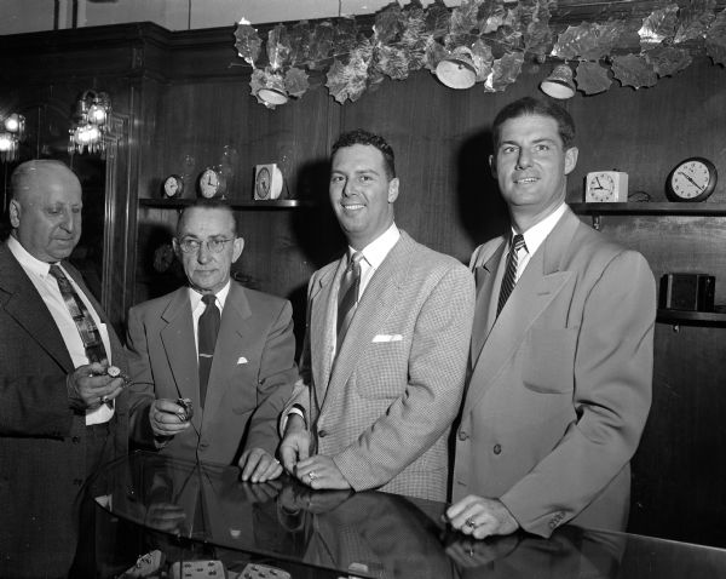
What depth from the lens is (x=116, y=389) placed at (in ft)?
7.22

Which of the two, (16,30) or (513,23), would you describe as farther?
(16,30)

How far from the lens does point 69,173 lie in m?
2.54

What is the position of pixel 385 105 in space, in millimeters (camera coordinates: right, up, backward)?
(124, 1014, -3650)

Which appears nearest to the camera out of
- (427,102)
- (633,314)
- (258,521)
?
(258,521)

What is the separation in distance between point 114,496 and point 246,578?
0.44 meters

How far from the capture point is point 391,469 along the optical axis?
1.80 metres

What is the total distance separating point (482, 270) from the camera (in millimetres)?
2355

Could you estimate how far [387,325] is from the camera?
6.68 ft

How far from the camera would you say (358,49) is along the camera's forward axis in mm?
3562

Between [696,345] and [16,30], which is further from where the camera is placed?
[16,30]

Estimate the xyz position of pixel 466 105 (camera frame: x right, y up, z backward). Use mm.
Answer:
(546, 967, -3480)

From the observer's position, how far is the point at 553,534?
1.26 metres

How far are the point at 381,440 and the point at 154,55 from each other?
122 inches

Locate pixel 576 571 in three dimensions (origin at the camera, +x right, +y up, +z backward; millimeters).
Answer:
(349, -459, -1077)

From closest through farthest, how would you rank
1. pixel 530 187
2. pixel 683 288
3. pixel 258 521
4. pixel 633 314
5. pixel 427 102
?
1. pixel 258 521
2. pixel 633 314
3. pixel 530 187
4. pixel 683 288
5. pixel 427 102

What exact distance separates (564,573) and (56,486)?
1751 millimetres

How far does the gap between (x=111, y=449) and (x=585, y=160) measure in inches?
99.0

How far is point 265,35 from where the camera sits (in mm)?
3729

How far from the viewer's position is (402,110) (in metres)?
3.62

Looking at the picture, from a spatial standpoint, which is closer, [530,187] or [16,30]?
[530,187]

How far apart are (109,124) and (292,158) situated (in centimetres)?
116

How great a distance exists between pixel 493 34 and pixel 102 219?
2.44 metres
